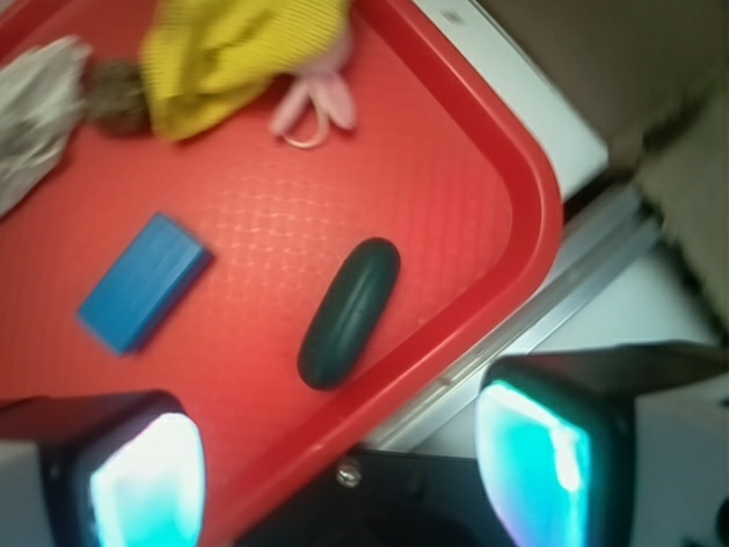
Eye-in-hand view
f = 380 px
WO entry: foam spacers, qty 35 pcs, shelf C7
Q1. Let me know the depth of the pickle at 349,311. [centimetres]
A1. The depth is 17.8 cm.

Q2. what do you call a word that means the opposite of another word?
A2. It's called an antonym.

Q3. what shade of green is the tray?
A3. It's red, not green.

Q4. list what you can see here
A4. A red tray with a dark green pickle-shaped object, a blue block, a yellow cloth, a pink toy with long ears, a brown roundish item and some crumpled pale material, plus two gripper fingers.

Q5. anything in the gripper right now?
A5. No, the jaws are open and not holding anything.

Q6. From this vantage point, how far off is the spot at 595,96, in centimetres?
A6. Approximately 19.8 cm.

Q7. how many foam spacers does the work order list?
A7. 35 pcs

